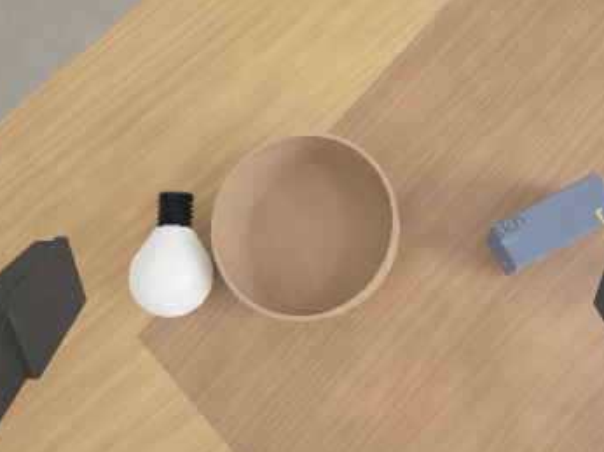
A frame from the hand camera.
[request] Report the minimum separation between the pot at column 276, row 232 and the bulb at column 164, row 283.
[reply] 15 millimeters
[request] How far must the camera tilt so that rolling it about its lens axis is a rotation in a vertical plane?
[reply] 72°
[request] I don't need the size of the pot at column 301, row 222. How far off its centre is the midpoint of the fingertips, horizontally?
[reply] 87 millimeters
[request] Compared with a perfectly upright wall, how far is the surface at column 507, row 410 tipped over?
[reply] 90°
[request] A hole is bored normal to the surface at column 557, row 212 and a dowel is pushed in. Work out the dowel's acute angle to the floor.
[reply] 90°
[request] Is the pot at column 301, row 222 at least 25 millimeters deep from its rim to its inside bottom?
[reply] yes
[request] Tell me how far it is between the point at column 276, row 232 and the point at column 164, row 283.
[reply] 88 millimeters
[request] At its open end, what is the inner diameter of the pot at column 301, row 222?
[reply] 119 millimeters
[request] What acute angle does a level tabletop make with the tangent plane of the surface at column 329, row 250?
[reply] 0°
